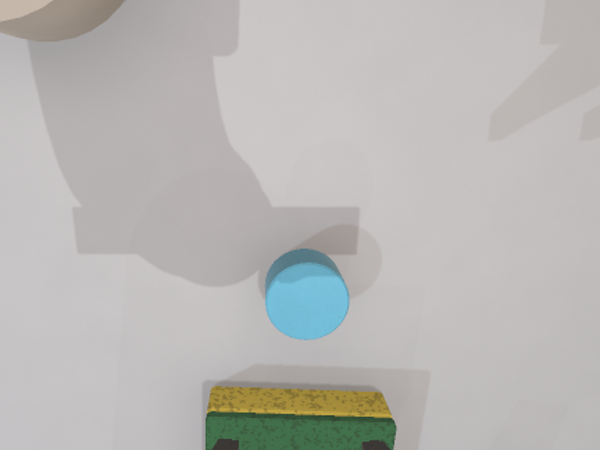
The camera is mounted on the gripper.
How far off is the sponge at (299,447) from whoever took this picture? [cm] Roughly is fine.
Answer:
23 centimeters
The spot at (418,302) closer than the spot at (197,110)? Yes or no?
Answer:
no
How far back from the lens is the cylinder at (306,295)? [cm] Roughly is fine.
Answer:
21 centimeters
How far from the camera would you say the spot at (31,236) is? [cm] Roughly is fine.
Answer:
22 centimeters
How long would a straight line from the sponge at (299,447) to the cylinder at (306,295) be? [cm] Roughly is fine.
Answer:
8 centimeters
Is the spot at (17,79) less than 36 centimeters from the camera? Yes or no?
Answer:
yes
